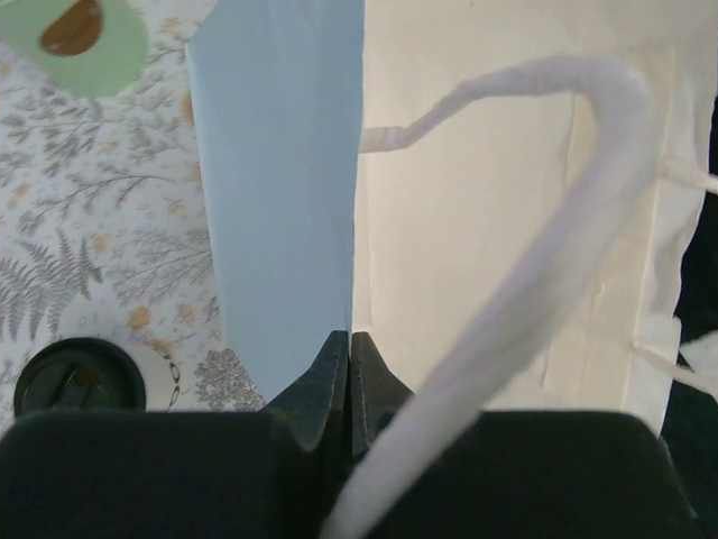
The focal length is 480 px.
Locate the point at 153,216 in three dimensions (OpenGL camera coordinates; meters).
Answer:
(-0.196, 0.051, -0.458)

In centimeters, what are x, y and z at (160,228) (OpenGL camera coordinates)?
(-18.8, 3.9, -45.7)

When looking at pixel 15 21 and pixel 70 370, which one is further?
pixel 15 21

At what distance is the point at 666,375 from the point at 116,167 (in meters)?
0.498

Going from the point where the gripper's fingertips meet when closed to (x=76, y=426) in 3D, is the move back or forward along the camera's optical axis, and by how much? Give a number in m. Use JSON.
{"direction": "back", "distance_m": 0.116}

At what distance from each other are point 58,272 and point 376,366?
452 mm

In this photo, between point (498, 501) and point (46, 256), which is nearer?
point (498, 501)

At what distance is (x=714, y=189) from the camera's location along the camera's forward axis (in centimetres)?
34.4

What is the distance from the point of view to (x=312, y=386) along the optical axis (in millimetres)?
97

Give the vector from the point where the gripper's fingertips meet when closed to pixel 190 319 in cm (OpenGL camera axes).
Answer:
(-15.5, -2.6, -29.7)

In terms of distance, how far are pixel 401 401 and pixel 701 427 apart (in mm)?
351

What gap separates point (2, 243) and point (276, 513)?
545 mm

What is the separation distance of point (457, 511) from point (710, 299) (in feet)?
1.206

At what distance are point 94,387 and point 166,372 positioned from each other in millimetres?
119

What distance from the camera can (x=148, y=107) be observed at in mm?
470

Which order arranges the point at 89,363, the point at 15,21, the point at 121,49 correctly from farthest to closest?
1. the point at 121,49
2. the point at 15,21
3. the point at 89,363

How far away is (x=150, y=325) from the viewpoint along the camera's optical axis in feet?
1.467

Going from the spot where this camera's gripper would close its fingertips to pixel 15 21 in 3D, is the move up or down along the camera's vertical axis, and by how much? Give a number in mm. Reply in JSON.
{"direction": "up", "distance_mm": 204}

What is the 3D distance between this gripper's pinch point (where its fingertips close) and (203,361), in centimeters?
33.1

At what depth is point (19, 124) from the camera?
0.474 m

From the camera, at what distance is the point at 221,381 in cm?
43.9

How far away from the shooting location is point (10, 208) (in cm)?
46.5

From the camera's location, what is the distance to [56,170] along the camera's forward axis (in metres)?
0.467

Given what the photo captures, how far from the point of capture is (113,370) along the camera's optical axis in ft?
1.068

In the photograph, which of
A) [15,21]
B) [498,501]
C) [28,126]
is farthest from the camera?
[28,126]

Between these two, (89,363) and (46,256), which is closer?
(89,363)

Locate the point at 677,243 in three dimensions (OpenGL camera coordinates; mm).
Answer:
(220, 18, -330)
